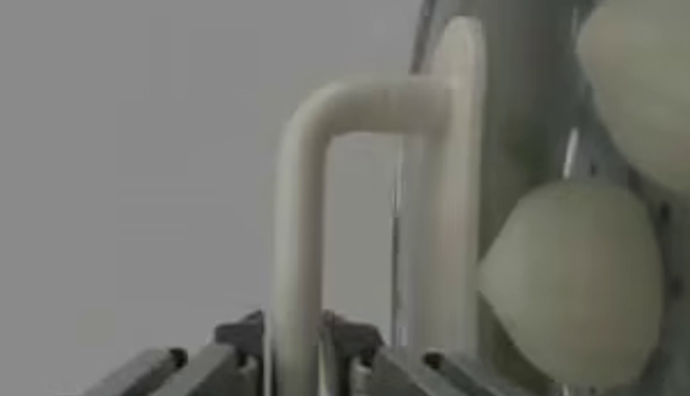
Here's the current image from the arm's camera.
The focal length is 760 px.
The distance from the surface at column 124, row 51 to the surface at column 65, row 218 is 12.3cm.
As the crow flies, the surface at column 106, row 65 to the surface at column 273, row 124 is 12.3cm.
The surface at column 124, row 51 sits 50.6cm from the camera.
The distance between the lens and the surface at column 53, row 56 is 50.2cm.
